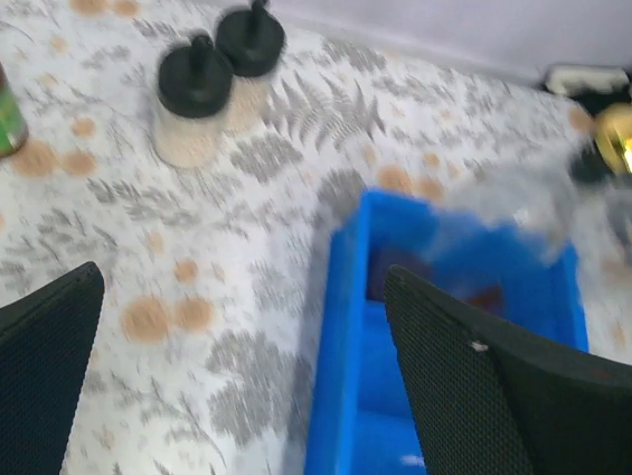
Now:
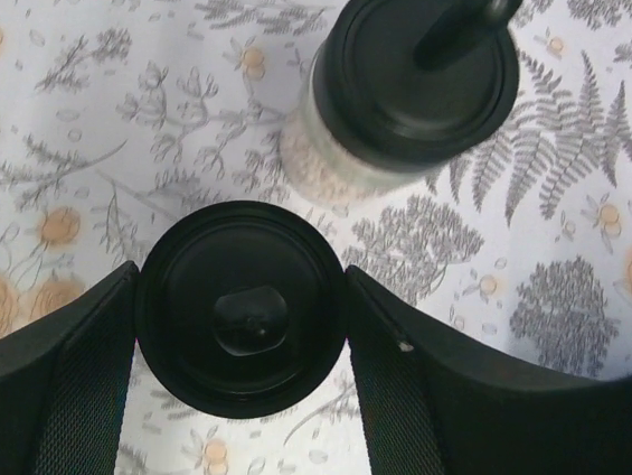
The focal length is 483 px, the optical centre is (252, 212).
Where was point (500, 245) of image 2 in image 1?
[313, 160]
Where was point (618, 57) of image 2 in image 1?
[372, 85]
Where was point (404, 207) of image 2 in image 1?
[263, 136]
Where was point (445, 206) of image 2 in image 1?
[284, 138]
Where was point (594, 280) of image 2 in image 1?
[361, 179]
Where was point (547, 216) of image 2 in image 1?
[337, 149]
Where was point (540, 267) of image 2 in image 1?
[333, 171]
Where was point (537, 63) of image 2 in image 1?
[331, 82]
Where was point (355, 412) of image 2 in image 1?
[233, 228]
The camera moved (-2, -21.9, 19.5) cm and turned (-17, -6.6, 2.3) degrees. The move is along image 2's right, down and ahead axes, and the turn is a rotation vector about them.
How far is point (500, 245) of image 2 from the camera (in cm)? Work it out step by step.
Same point in image 1: (313, 160)
Lens distortion: small
With the camera's turn undone = (313, 160) rotated by (17, 6.6, -2.3) degrees = (373, -2)
Disparity in y = -2 - 245 = -247 px
Pixels from centre = -2 - 212 = -214 px
Depth = (focal length · move down - pixels from centre · move ahead) / disparity = (483 · (-21.9) - (-214) · 19.5) / (-247) = (-10577.7 - (-4173)) / (-247) = -6404.7 / (-247) = 25.9 cm
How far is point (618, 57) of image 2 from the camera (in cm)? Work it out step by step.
Same point in image 1: (372, 85)
Lens distortion: small
With the camera's turn undone = (372, 85) rotated by (17, 6.6, -2.3) degrees = (446, -103)
Disparity in x = 446 - 618 = -172 px
Pixels from centre = 446 - 252 = 194 px
Depth = (focal length · move right - pixels from centre · move ahead) / disparity = (483 · (-2) - 194 · 19.5) / (-172) = (-966 - 3783) / (-172) = -4749 / (-172) = 27.6 cm
